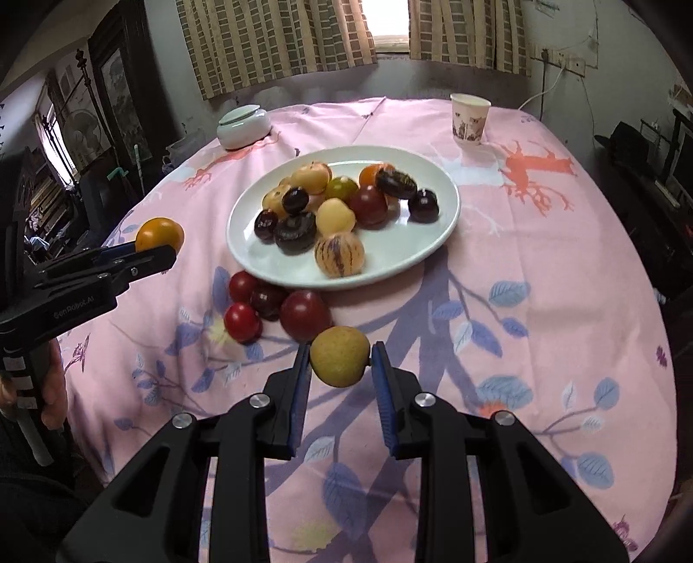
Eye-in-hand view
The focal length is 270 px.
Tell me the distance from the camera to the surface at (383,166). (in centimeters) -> 27.2
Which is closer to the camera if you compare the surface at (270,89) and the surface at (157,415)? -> surface at (157,415)
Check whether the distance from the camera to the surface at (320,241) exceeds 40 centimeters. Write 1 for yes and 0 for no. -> 0
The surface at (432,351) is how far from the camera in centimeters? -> 18.2
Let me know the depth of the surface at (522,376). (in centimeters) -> 14.9
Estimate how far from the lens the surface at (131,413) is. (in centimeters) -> 17.0
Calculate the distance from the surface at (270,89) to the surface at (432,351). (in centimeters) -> 137.9
